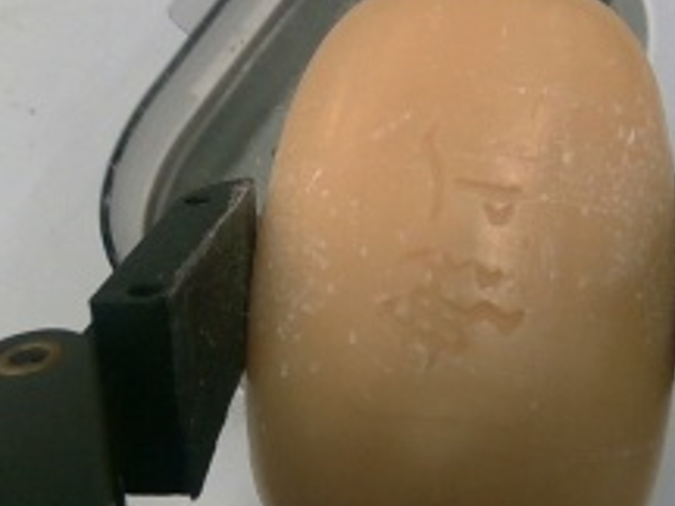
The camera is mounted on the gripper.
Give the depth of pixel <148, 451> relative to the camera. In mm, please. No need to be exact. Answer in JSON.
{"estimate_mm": 81}

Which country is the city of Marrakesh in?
Morocco

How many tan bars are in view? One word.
One

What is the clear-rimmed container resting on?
It's resting on a white surface.

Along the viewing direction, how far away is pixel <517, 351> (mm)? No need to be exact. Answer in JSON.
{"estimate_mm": 78}

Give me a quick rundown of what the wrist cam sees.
A smooth, rounded tan bar that looks like soap fills much of the view, with worn embossed marks and pale specks on its surface. A dark gripper finger is at the left edge, right up against the bar. Behind them is a clear or grey container with rounded corners on a white surface.

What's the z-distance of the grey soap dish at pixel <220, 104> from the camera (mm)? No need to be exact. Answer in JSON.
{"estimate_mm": 160}

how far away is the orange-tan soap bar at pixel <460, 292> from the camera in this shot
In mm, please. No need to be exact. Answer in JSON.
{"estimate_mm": 79}

